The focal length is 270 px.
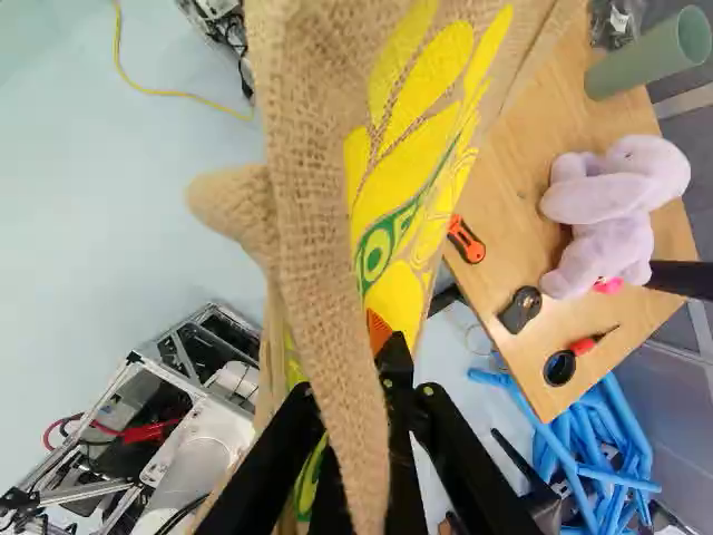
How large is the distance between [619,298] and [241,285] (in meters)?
1.232

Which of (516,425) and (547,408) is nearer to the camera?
(547,408)

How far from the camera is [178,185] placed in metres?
1.015

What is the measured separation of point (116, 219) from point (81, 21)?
70.9 cm

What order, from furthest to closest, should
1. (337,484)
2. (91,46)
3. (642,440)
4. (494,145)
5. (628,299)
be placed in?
1. (642,440)
2. (91,46)
3. (628,299)
4. (494,145)
5. (337,484)

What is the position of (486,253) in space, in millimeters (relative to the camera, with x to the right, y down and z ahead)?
(248, -52, 544)

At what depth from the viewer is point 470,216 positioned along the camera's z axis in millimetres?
524

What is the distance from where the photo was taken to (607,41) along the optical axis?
51.3 cm

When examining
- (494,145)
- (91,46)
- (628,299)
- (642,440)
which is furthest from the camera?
(642,440)

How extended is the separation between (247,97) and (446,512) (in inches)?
89.29

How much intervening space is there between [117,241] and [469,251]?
49.16 inches

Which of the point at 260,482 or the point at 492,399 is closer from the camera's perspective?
the point at 260,482

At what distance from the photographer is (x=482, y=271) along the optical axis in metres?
0.549

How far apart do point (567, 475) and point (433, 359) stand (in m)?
1.001

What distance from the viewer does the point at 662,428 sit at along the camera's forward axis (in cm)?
128.6

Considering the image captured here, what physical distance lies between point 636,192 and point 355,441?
1.845 ft

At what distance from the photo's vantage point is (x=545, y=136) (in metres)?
0.526

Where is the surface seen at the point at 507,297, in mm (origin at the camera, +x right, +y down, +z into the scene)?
(306, 39, 570)

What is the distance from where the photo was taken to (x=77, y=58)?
892 mm

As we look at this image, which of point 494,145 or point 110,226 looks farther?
point 110,226

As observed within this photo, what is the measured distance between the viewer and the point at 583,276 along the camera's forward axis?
50.7 centimetres

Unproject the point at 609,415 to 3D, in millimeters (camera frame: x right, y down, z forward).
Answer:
(1250, 694, 1325)

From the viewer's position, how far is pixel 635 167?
40.3 centimetres
